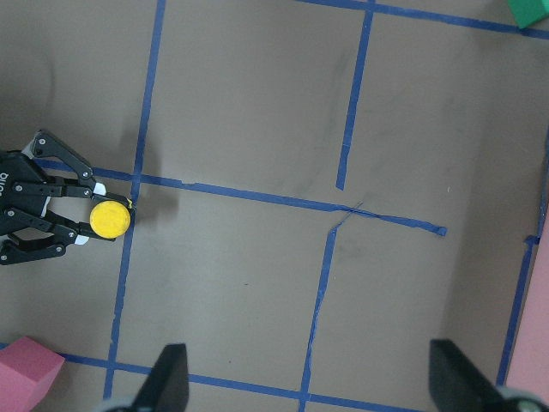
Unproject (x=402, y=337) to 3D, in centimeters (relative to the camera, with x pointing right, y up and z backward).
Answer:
(15.4, -16.8, -49.5)

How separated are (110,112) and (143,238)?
0.158m

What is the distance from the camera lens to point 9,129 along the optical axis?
481mm

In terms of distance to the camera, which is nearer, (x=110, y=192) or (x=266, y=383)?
(x=110, y=192)

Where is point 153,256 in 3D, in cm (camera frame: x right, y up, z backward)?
(-15.7, -6.6, -49.2)

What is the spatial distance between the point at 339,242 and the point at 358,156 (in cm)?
10.7

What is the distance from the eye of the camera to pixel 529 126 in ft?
1.552

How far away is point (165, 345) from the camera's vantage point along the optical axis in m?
0.502

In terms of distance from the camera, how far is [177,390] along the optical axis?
13.1 cm

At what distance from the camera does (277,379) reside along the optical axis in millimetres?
502

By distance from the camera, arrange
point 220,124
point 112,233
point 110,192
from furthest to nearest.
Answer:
point 220,124, point 110,192, point 112,233

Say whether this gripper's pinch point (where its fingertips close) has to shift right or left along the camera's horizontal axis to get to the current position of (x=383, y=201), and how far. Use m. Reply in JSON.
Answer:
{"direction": "right", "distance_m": 0.115}

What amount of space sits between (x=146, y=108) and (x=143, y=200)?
0.111 meters

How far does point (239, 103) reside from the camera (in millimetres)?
476

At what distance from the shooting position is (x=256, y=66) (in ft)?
1.550

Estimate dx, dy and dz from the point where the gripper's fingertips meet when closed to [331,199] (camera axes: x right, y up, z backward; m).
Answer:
(0.052, 0.065, -0.324)

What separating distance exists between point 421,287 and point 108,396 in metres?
0.422

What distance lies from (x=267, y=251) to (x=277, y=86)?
200 mm

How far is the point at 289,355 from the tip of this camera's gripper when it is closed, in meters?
0.364

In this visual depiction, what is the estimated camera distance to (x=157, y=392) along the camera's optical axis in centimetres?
11.2

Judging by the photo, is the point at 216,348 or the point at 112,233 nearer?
the point at 112,233

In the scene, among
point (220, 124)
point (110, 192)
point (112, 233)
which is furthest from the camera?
point (220, 124)

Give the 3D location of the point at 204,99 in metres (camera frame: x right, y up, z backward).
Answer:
(-0.090, 0.125, -0.476)

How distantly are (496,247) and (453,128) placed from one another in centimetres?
15.5

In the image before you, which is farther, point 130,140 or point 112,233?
point 130,140

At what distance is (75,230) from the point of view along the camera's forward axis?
1.278 feet

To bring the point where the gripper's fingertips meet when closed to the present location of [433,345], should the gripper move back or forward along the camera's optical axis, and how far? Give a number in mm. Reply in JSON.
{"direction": "back", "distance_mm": 18}
